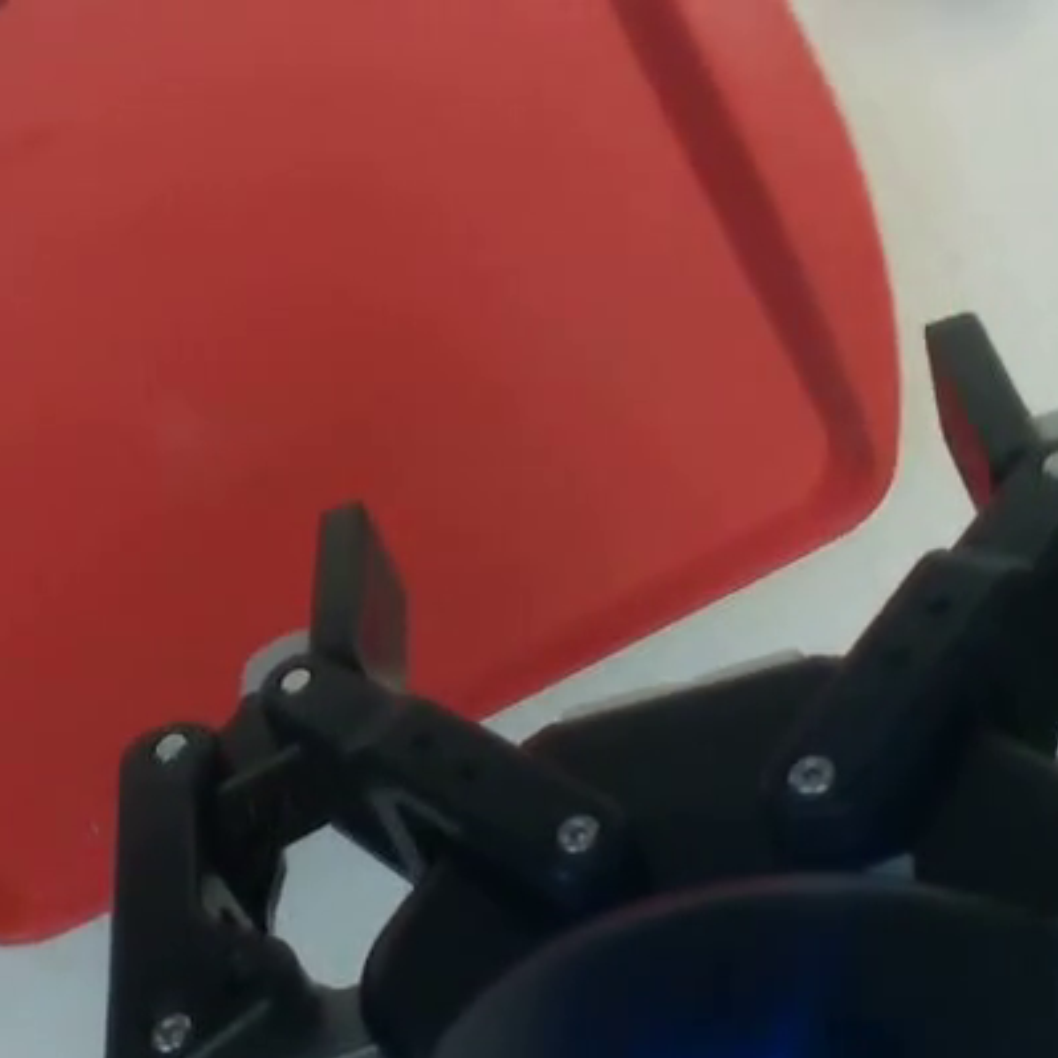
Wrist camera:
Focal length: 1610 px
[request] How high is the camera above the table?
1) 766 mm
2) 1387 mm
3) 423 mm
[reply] 3
